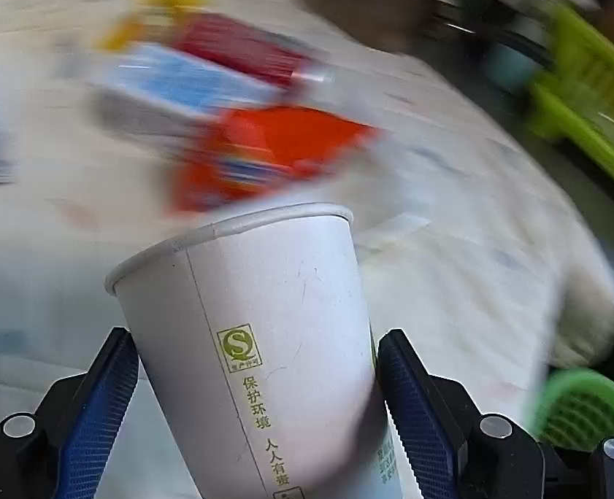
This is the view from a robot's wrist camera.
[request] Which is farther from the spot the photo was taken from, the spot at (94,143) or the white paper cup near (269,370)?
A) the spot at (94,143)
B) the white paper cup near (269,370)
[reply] A
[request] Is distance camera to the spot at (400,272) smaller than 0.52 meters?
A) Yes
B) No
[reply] A
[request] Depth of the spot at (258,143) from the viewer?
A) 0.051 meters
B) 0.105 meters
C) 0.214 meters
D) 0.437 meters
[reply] C
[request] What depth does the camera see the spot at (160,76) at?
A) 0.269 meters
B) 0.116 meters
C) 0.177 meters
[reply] A
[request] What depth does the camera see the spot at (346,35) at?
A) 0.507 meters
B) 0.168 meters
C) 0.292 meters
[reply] A
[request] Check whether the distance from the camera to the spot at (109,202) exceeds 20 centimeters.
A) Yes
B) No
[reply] A
